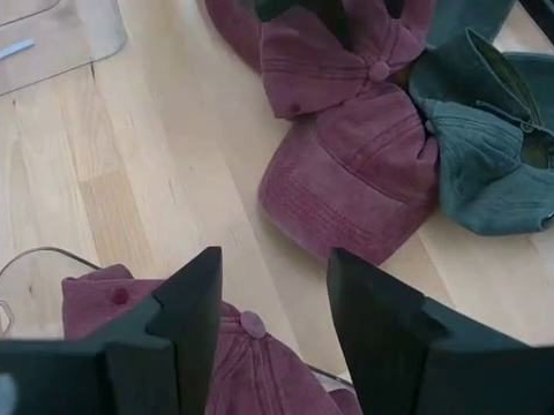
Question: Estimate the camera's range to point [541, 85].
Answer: 38.0 cm

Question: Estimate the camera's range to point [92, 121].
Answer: 37.2 cm

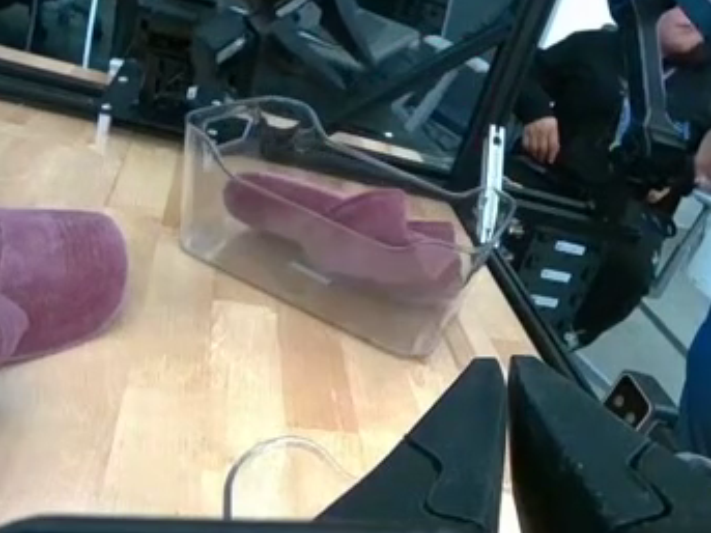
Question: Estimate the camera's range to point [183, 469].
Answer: 37.5 cm

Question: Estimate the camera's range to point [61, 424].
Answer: 38.0 cm

